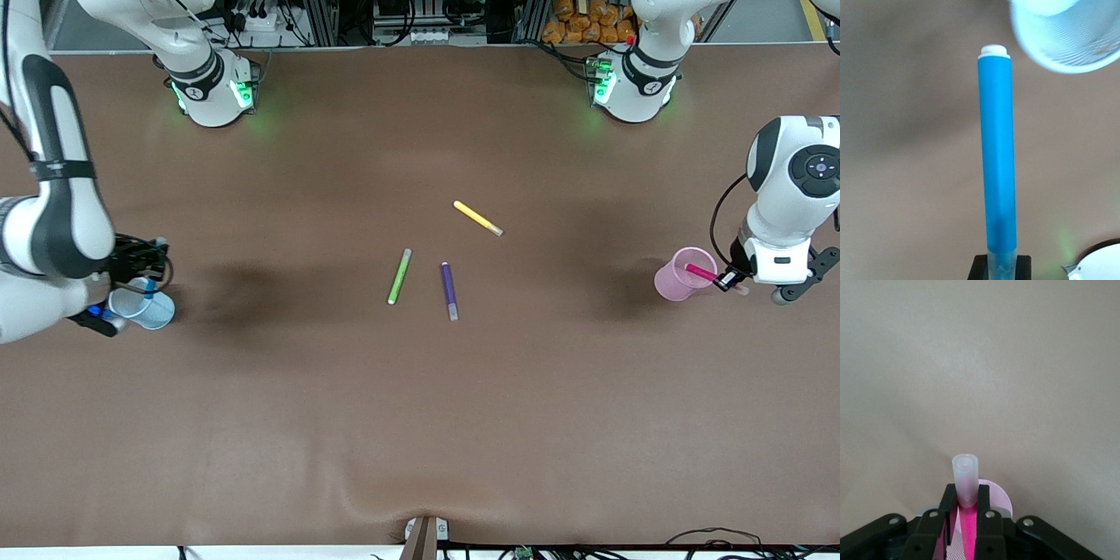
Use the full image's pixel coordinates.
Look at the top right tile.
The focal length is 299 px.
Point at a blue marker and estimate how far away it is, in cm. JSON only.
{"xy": [998, 169], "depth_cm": 13.2}
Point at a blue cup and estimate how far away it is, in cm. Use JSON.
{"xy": [1085, 23], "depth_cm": 23.7}
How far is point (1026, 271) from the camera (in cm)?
14.1
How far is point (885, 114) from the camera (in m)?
0.31
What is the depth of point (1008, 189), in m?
0.14
